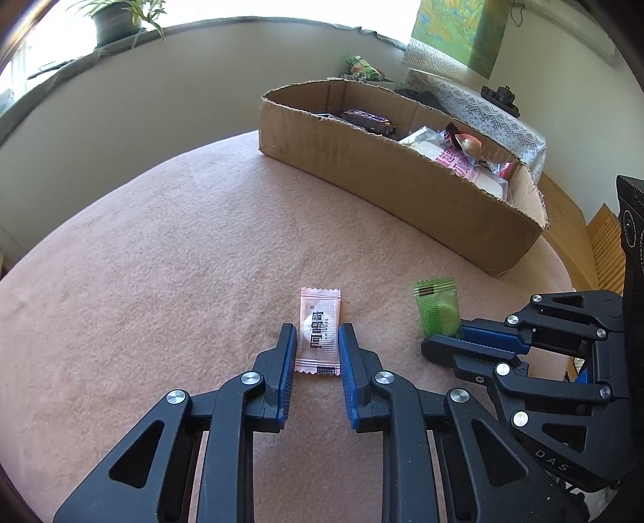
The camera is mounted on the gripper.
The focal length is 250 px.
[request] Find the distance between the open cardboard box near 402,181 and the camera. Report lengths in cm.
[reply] about 15.7 centimetres
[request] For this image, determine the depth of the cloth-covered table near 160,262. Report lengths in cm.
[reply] about 14.2 centimetres
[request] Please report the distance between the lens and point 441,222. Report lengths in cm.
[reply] about 16.3 centimetres
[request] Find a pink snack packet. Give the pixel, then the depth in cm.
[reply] 318,329, 12.3 centimetres
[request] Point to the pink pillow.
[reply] The camera can't see the pink pillow from here.
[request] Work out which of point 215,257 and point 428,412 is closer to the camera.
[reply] point 428,412
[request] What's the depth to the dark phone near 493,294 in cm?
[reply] This image doesn't seem to have a dark phone in it.
